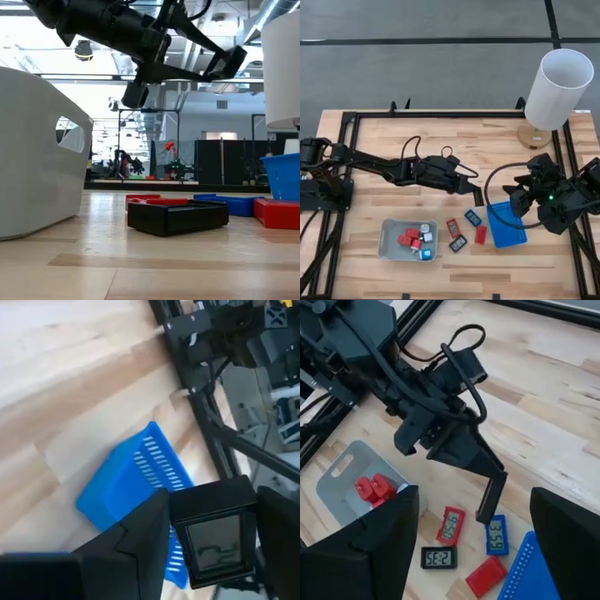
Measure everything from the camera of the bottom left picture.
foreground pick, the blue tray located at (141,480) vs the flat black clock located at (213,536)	The flat black clock.
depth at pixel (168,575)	28.9cm.
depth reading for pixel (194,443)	49.1cm.
